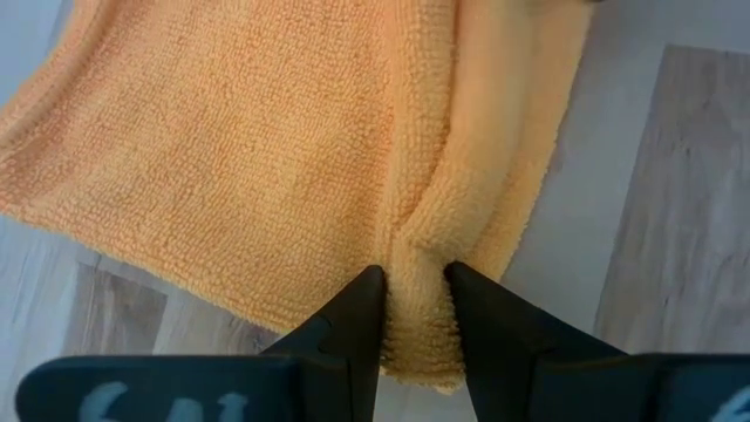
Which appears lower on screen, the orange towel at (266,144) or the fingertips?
the fingertips
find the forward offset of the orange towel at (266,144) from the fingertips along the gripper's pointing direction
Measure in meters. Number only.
0.025
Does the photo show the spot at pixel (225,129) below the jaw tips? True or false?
false
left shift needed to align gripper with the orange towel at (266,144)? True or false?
true
